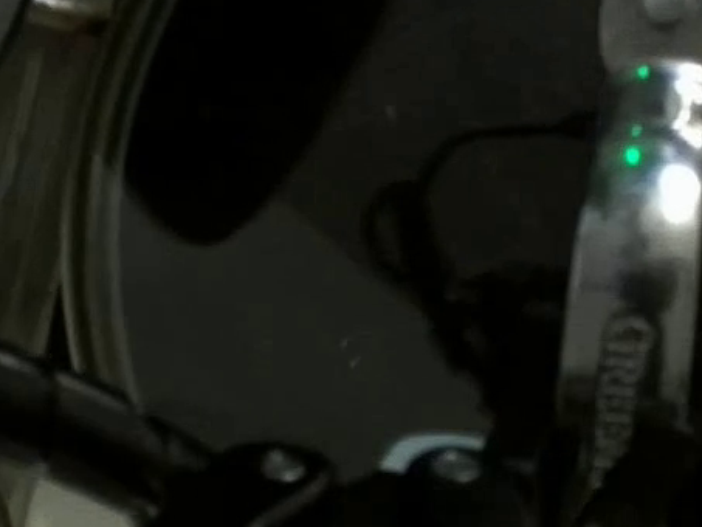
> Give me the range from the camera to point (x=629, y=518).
Roughly 14.4 cm.
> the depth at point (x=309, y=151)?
Roughly 21.7 cm from the viewpoint.
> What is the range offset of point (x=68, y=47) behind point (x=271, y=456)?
I'd say 9.5 cm.
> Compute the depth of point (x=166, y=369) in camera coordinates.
Point (x=166, y=369) sits about 23.3 cm away.
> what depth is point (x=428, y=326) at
22.6 cm from the camera.
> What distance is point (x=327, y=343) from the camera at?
22.9 cm, roughly.
